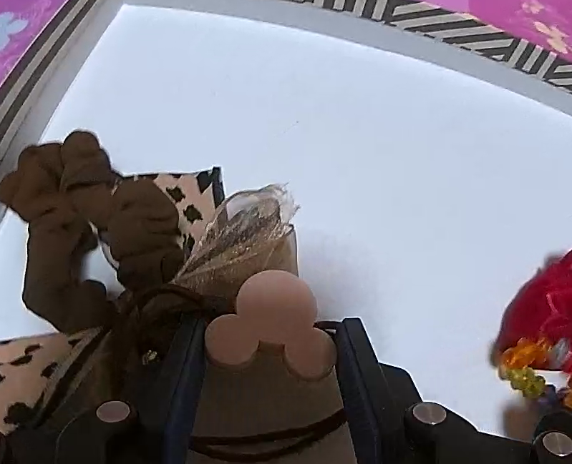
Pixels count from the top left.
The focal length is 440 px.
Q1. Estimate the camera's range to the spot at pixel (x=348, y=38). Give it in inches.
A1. Roughly 8.4 in from the viewpoint.

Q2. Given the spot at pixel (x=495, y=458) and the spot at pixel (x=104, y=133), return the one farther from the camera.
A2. The spot at pixel (x=104, y=133).

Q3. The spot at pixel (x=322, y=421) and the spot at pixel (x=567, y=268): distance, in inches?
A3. That's roughly 4.6 in.

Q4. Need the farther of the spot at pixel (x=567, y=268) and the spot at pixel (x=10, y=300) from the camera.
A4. The farther one is the spot at pixel (x=567, y=268).

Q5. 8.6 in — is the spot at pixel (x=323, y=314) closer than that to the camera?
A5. Yes.

